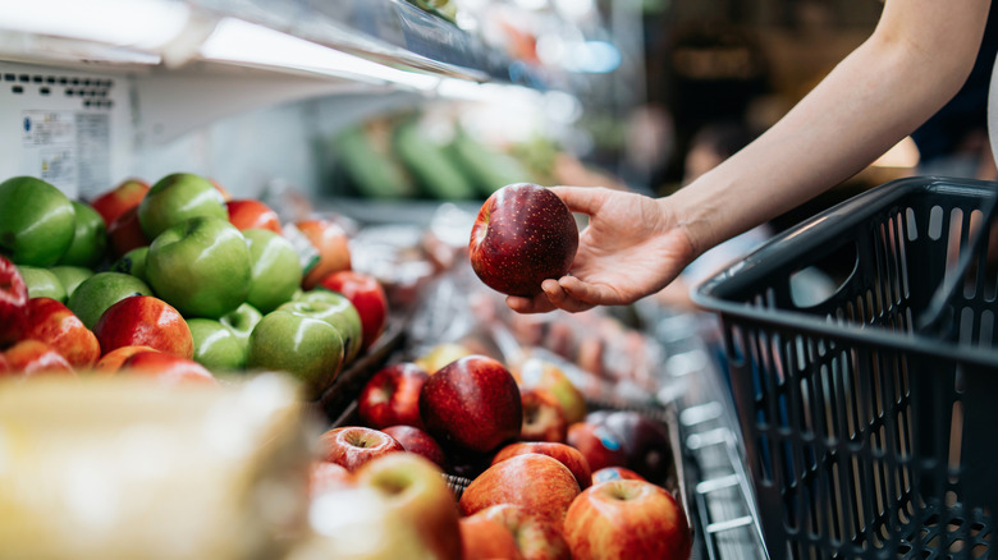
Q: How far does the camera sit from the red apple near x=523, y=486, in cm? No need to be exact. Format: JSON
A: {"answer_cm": 68}
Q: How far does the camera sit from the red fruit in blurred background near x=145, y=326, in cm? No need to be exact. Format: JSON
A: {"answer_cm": 68}
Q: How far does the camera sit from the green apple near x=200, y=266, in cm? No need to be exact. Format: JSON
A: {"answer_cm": 76}
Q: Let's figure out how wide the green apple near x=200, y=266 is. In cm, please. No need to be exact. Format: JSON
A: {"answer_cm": 9}
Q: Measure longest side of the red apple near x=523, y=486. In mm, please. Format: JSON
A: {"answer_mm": 79}
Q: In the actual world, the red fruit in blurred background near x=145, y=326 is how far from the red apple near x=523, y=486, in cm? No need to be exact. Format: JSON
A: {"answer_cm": 29}
